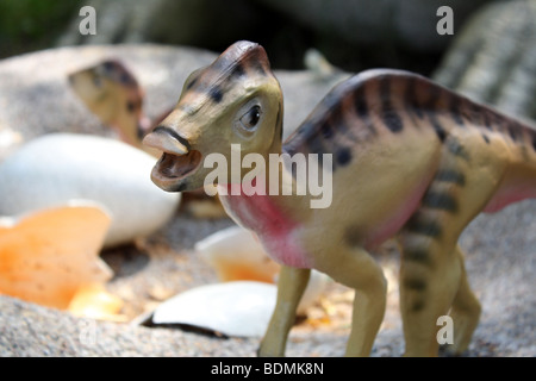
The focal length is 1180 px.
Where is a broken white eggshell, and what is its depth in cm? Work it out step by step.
Position in the image: (224, 307)
Edges: (153, 312), (316, 299)
Size in the image = √((316 − 153)² + (312 − 299)²) = 164 px
True size ≈ 13.0 cm
Distance = focal length × true size / size in the image = 1180 × 13.0 / 164 = 93.5 cm
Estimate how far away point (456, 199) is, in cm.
80.6
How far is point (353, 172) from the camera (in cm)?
77.5
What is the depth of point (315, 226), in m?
0.763
